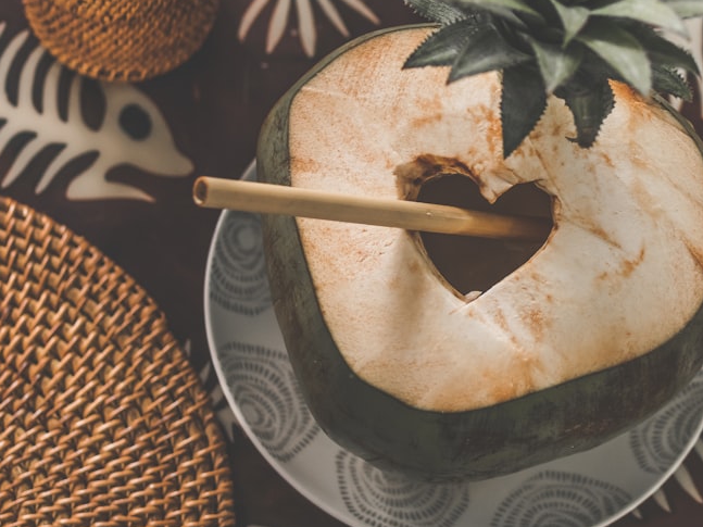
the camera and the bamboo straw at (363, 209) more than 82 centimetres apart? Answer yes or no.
No.

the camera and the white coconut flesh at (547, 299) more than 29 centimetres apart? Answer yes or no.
Yes.

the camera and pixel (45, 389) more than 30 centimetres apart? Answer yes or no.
Yes.

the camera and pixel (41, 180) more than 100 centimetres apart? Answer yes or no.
No.

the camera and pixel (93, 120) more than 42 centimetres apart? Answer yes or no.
Yes.

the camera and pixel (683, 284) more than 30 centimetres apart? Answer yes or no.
Yes.

